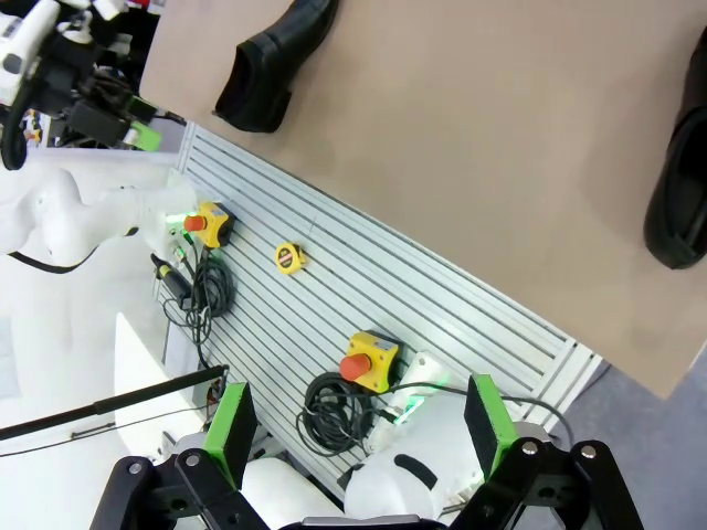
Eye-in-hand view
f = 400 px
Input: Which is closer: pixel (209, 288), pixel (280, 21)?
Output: pixel (280, 21)
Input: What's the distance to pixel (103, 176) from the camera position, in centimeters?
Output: 167.5 cm
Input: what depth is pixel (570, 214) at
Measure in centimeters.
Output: 36.4 cm
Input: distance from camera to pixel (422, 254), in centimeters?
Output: 62.3 cm
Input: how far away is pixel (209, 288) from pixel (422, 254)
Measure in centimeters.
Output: 55.0 cm
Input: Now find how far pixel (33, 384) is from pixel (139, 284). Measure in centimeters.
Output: 92.1 cm
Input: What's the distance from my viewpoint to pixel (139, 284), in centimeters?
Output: 218.8 cm
